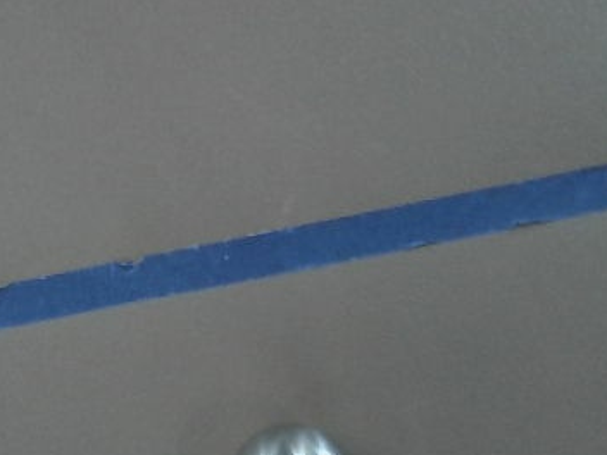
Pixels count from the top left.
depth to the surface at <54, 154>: 7.1 inches
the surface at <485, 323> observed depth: 6.8 inches
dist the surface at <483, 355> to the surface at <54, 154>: 4.1 inches
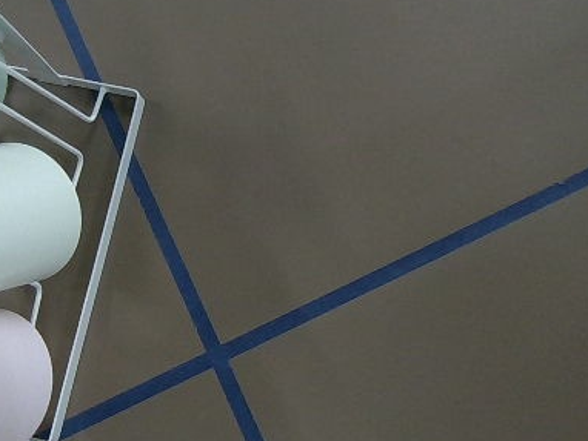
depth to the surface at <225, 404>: 17.0 inches
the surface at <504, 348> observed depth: 16.9 inches
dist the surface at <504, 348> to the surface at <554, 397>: 1.5 inches
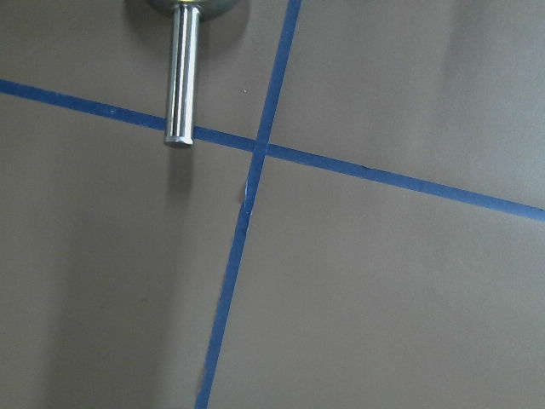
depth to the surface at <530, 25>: 13.1 inches
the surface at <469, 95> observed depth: 12.9 inches
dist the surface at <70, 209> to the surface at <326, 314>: 8.6 inches
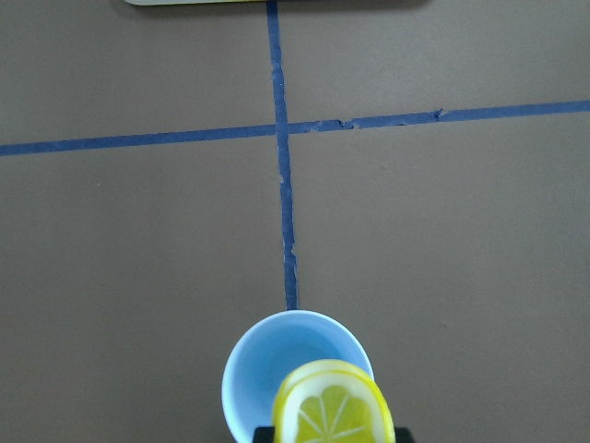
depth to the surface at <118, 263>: 12.8 inches
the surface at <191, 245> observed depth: 12.8 inches
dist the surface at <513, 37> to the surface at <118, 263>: 15.0 inches
